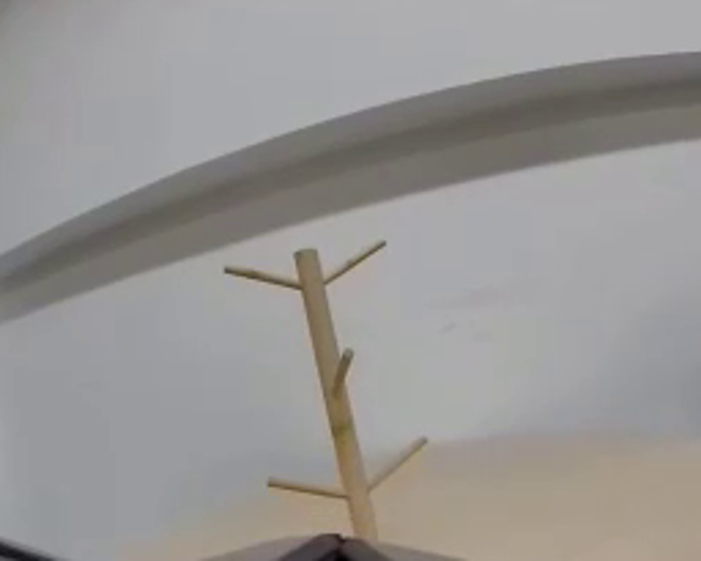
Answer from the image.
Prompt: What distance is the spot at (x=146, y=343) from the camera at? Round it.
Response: Approx. 1.04 meters.

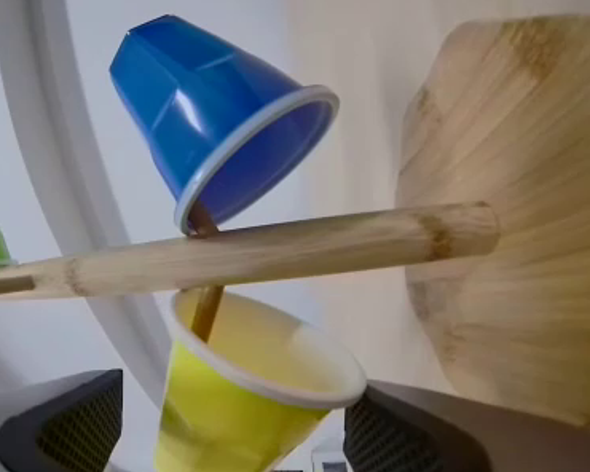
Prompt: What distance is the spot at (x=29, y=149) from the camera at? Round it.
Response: Approx. 0.38 meters.

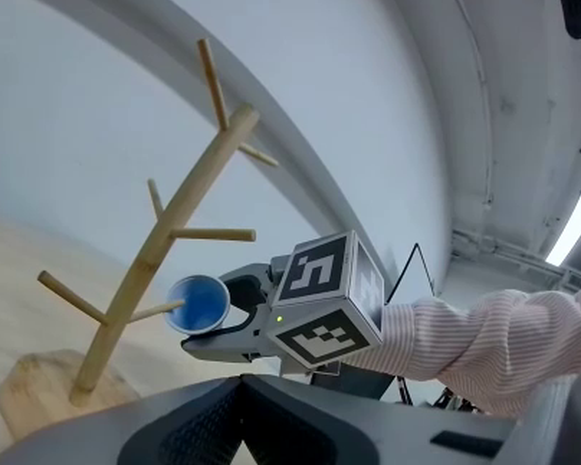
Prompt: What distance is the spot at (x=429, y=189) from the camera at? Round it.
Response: Approx. 1.87 meters.

